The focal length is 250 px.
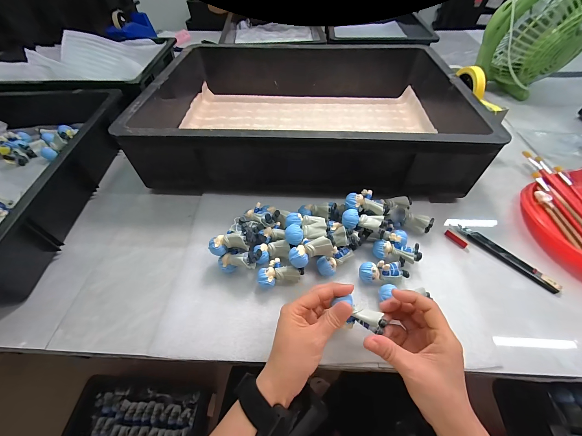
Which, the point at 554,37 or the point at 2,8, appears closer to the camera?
the point at 554,37

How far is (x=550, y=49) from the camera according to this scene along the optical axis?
0.546 m

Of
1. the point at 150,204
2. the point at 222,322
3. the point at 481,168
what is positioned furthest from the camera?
the point at 150,204

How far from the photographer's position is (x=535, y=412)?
384mm

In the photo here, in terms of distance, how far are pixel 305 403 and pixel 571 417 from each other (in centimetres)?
47.2

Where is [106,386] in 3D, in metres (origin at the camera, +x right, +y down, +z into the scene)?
(-0.627, 0.573, 0.837)

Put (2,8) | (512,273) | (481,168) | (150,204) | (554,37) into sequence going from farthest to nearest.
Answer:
(2,8), (554,37), (150,204), (481,168), (512,273)

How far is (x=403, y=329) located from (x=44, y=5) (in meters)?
1.179

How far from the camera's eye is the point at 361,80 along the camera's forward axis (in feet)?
2.105

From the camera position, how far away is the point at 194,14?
170.0 cm

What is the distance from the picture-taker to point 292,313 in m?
0.264

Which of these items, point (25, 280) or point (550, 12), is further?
point (550, 12)

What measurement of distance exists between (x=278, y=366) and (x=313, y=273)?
141mm

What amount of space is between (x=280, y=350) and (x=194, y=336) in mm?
119

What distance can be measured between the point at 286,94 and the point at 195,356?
64.7 cm

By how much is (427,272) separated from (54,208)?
55.2 centimetres

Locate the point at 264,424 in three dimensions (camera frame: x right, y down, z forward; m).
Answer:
(-0.024, 0.190, 0.226)

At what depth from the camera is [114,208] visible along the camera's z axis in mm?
446

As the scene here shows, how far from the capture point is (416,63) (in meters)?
0.602

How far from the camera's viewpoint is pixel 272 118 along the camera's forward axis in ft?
1.992

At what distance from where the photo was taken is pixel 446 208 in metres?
0.449

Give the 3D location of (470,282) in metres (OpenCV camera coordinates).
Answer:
(0.253, 0.090, 0.347)
